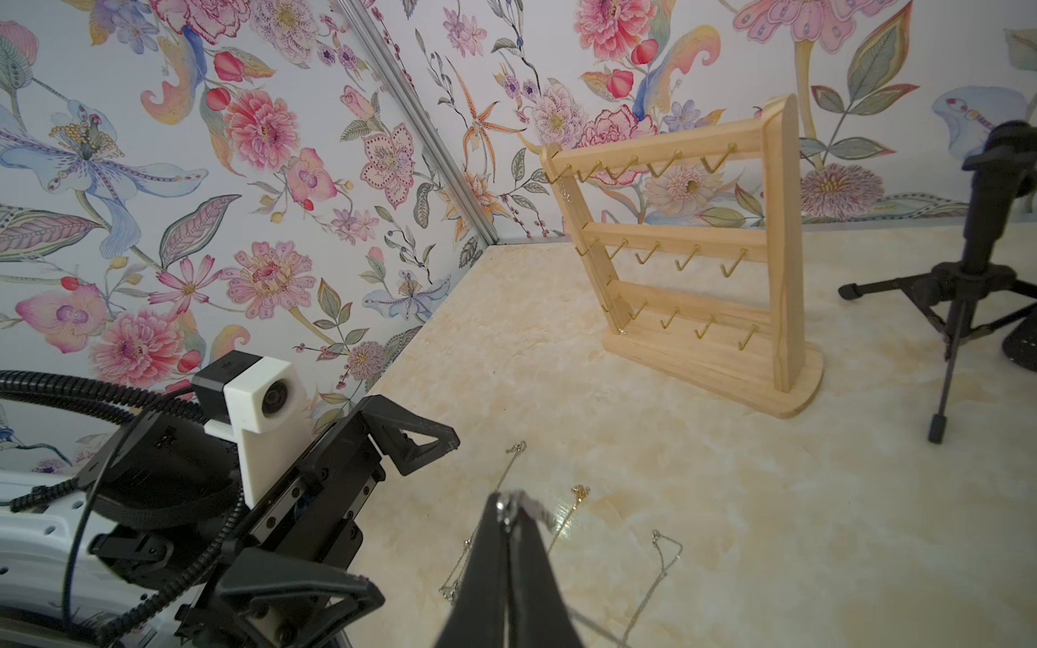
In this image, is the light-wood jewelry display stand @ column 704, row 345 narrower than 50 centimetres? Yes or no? Yes
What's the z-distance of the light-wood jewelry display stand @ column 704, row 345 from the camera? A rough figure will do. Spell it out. Forty-five centimetres
